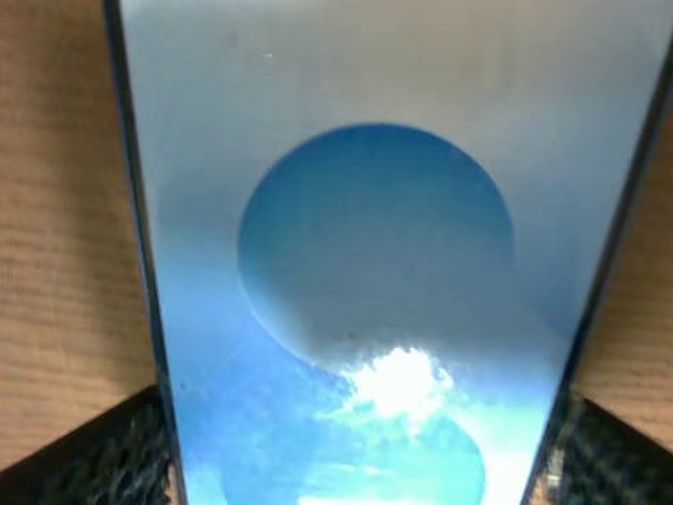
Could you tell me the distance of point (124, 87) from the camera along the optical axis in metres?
0.073

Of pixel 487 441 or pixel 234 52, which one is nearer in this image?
pixel 234 52

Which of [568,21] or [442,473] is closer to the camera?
[568,21]

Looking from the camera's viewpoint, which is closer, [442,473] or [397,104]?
[397,104]

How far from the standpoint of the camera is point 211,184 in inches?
2.80

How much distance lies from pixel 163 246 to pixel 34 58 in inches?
1.31

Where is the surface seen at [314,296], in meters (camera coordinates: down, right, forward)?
(0.007, -0.003, 0.076)

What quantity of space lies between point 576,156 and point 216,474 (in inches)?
3.55

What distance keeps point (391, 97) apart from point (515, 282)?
3.6 cm

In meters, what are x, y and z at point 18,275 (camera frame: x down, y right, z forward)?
(0.004, -0.058, 0.087)

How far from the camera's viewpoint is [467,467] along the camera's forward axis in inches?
3.48

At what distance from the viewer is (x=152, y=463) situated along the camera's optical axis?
0.288ft

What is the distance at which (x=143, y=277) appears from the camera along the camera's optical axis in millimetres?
85

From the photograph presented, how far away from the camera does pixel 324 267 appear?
0.074 metres

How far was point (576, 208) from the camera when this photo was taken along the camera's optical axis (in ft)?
0.228

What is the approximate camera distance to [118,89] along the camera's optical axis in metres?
0.072

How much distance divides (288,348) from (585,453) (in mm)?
56
